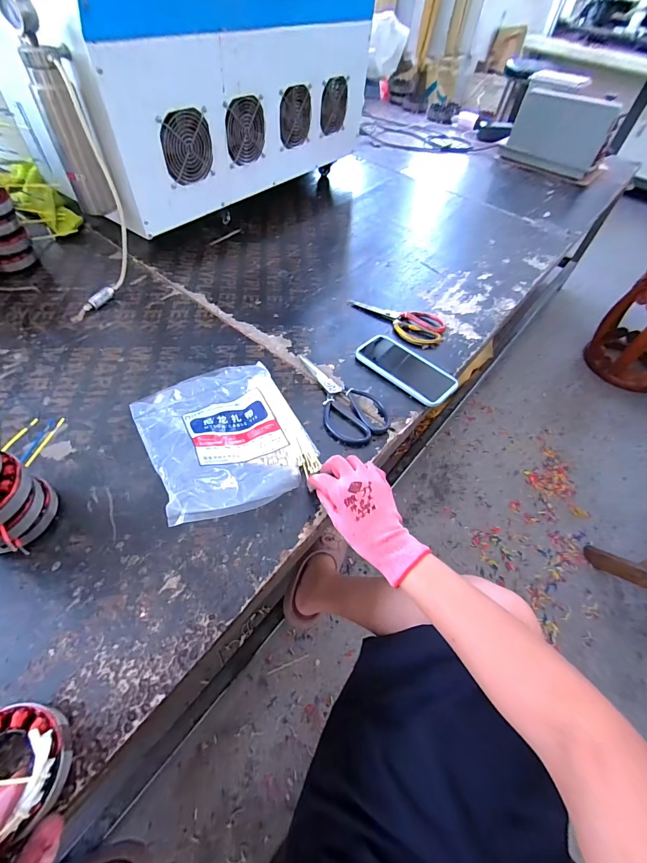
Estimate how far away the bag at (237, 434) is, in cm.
48.3
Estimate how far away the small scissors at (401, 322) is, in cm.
71.8
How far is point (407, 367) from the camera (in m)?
0.615
